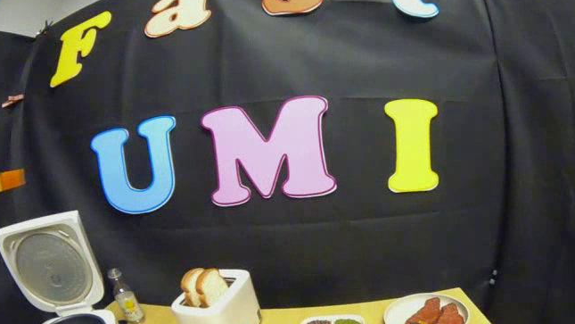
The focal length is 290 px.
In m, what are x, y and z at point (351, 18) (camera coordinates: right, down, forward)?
(0.175, -0.520, 0.779)

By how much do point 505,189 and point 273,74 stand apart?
0.852 metres

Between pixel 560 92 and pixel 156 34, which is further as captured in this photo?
pixel 156 34

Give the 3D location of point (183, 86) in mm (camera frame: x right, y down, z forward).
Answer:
(-319, -266, 801)

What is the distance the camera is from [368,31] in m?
0.776

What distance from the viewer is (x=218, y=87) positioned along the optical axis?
79.7 cm

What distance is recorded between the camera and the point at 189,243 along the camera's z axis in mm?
805

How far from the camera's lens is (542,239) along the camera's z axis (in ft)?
1.901

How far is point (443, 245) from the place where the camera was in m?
0.756

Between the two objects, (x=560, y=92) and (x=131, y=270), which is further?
(x=131, y=270)

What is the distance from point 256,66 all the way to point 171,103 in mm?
278

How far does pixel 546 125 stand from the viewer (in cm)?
59.9

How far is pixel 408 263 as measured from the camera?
2.498 ft

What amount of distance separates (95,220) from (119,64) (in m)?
0.587

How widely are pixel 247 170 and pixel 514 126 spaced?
34.09 inches

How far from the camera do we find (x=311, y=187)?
783 millimetres

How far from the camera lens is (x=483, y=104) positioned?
75.4cm

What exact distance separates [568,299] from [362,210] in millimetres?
746

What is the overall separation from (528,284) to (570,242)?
22.6cm

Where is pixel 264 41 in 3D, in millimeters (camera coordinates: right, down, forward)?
(-82, -411, 791)
